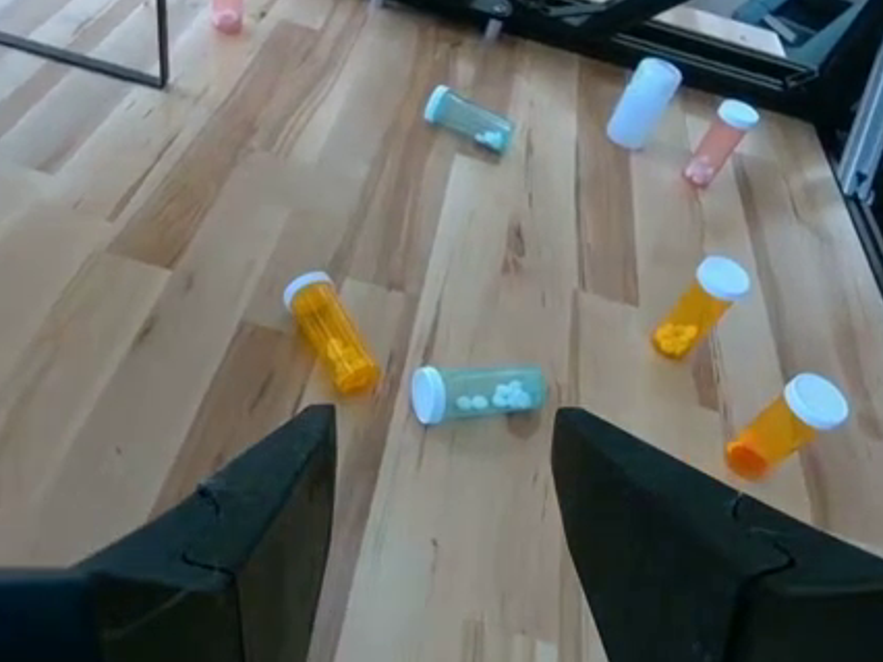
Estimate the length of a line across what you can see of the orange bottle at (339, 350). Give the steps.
Actual size ≈ 6.6 cm
Edge pixels: (299, 276), (362, 391)
Size in the image = √((362 − 299)² + (391 − 276)²) = 131 px
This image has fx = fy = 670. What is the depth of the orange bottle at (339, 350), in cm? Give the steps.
Distance = focal length × actual size ÷ size in the image = 670 × 6.6 ÷ 131 = 33.8 cm
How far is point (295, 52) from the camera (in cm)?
52.4
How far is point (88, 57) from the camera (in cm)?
46.9
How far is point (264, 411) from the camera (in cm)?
32.3
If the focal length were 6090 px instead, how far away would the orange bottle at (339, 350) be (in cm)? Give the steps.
Distance = focal length × actual size ÷ size in the image = 6090 × 6.6 ÷ 131 = 306.8 cm
